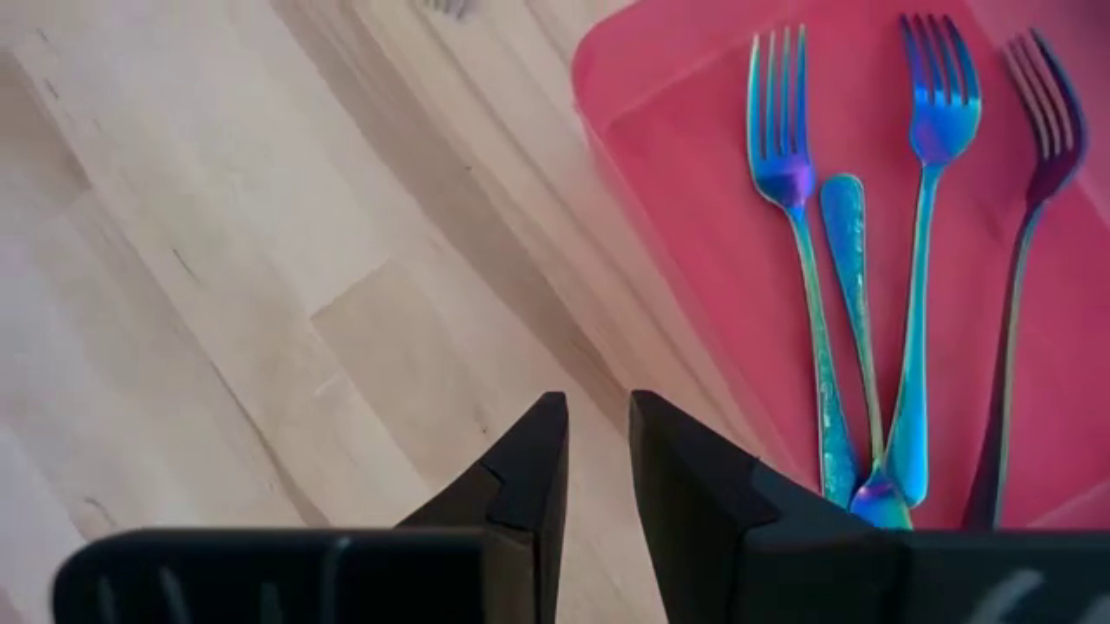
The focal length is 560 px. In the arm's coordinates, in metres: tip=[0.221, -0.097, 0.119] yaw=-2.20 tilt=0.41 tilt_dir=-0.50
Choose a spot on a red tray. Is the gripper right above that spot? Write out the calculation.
Red tray: pixel (642, 120)
Where the gripper would land: (594, 374)
Offset right in the image ≈ 0.020 m
Offset up in the image ≈ 0.107 m
Image right, in the arm's axes = (cos(yaw), sin(yaw)) = (cos(-2.20), sin(-2.20)) = (-0.589, -0.808)
Image up, in the arm's axes = (-sin(yaw), cos(yaw)) = (0.808, -0.589)
Move = offset right * image right + offset up * image up = 0.020 * (-0.589, -0.808) + 0.107 * (0.808, -0.589) = (0.075, -0.079) m
New position = tip + move = (0.221, -0.097) + (0.075, -0.079) = (0.296, -0.176) m
Distance to move = sqrt(0.075^2 + (-0.079)^2) = 0.109 m
Lined up (within 0.02 m)? 0.109 >= 0.02, so no
